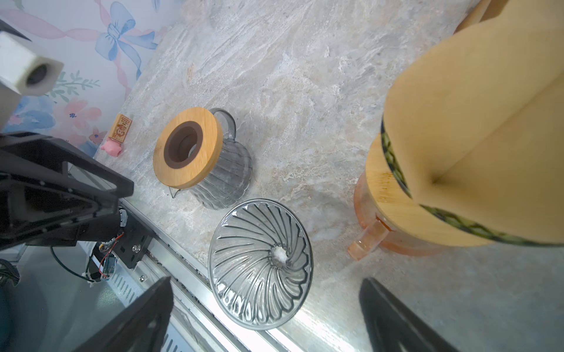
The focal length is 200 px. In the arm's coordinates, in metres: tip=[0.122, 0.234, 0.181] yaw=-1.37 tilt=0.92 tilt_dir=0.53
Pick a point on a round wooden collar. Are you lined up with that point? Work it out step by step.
Round wooden collar: at (189, 146)
Where the gripper would land if it went straight down: (306, 275)
Error right in the image ≈ -0.132 m
Error up in the image ≈ 0.138 m
Image right, in the arm's axes = (cos(yaw), sin(yaw)) = (cos(-1.37), sin(-1.37)) = (0.199, -0.980)
Image up, in the arm's axes = (-sin(yaw), cos(yaw)) = (0.980, 0.199)
Move = error right × image right + error up × image up = -0.132 × (0.199, -0.980) + 0.138 × (0.980, 0.199) = (0.109, 0.157) m
New position = tip + move = (0.122, 0.234) + (0.109, 0.157) = (0.231, 0.391) m
Distance to move = √(0.109² + 0.157²) = 0.191 m
Lined up (within 0.02 m)? 0.191 ≥ 0.02, so no
